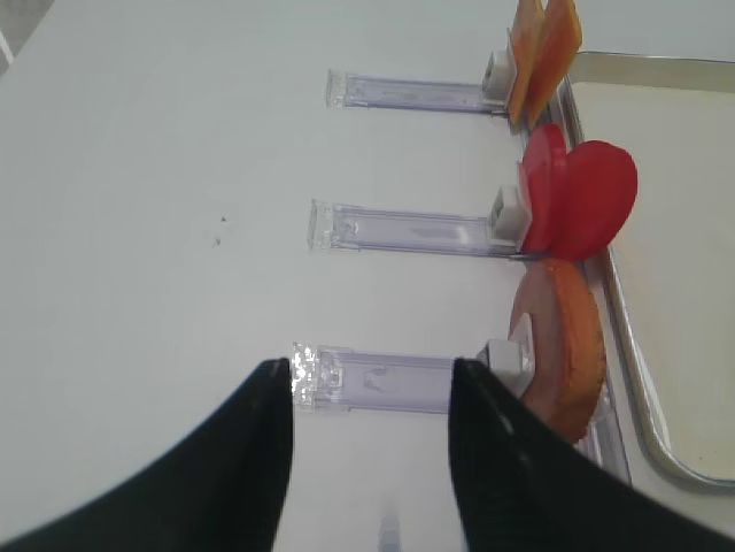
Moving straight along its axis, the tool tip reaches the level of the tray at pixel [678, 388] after 18.1 cm.
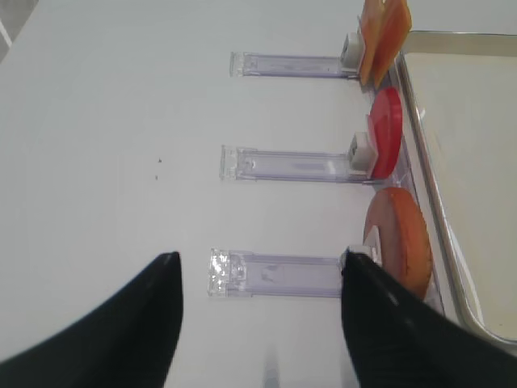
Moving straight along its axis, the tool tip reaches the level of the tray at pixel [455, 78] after 37.6 cm.
